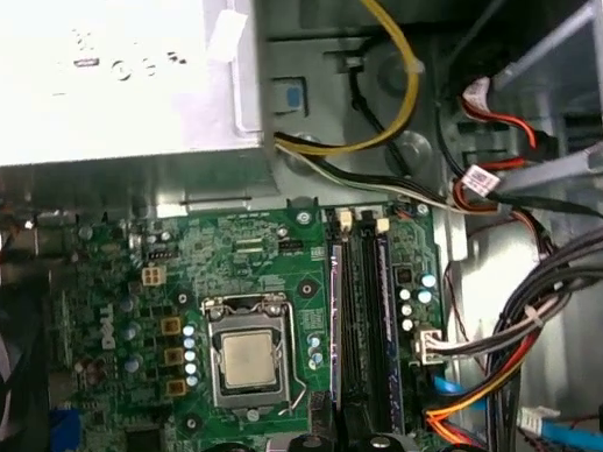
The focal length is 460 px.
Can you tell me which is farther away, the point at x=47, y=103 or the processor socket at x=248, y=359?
The processor socket at x=248, y=359 is deeper.
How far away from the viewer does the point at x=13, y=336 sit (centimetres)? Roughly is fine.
Somewhere near 22 centimetres.
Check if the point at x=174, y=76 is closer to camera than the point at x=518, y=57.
Yes
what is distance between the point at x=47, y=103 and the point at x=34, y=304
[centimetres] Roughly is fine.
About 12 centimetres, straight-line.
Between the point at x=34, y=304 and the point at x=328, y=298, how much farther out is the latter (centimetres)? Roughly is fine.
The point at x=328, y=298 is 6 centimetres farther back.
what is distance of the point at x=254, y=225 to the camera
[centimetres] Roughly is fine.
28 centimetres or so.
